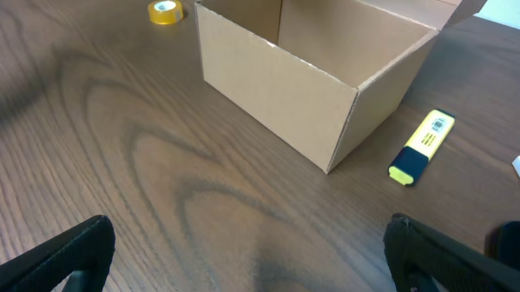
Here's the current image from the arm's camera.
Prompt: To move the yellow tape roll closer to the middle of the picture, which way would it have to go, left or right?
Response: right

Prompt: Which side of the frame should the arm head for if it wants to avoid the yellow tape roll: right or left?
Response: right

